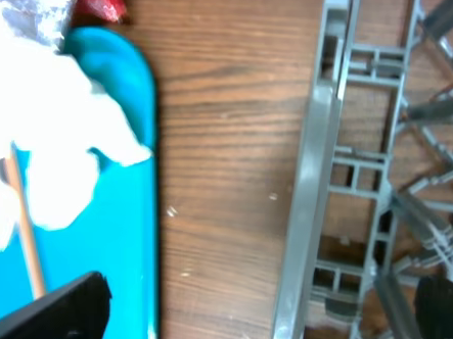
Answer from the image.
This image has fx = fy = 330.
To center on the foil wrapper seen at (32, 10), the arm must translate left.
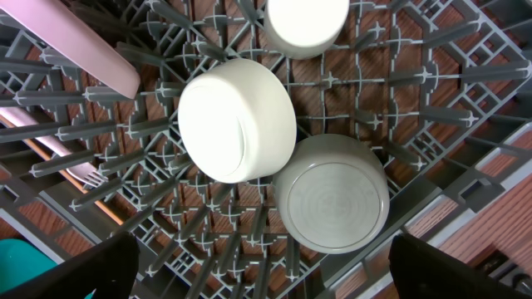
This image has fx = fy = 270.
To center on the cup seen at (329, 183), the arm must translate right.
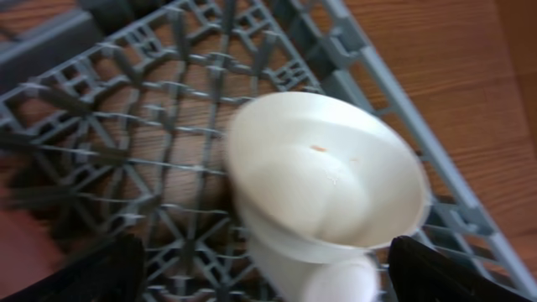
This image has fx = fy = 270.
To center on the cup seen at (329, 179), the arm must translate right.
